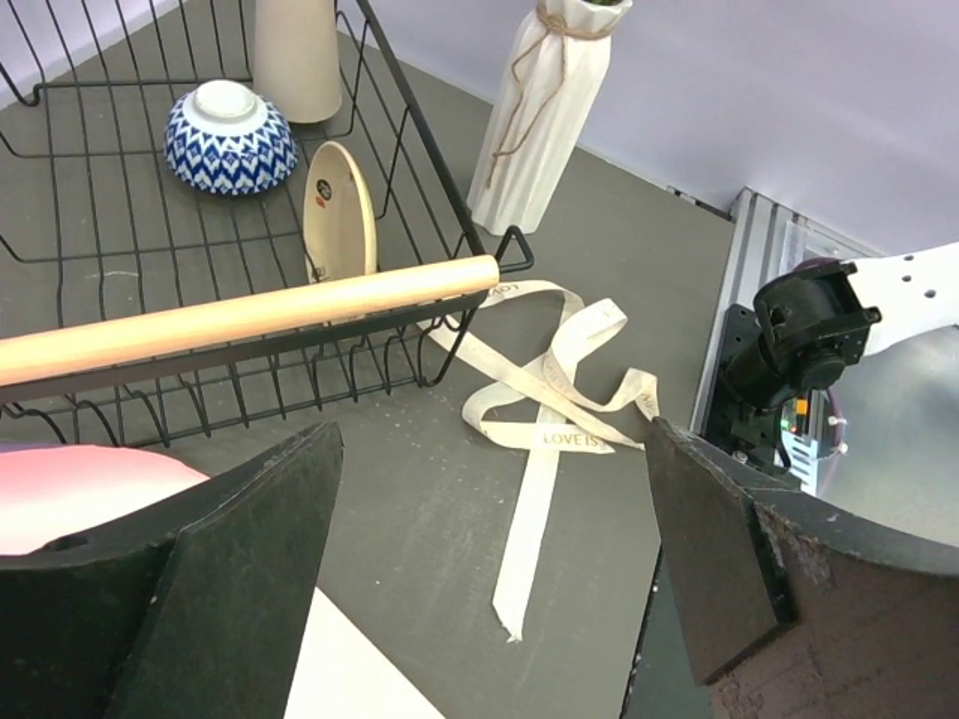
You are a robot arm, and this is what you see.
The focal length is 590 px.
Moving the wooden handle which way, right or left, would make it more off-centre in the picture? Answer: left
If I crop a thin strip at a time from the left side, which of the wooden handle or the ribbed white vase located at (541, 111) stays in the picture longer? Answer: the ribbed white vase
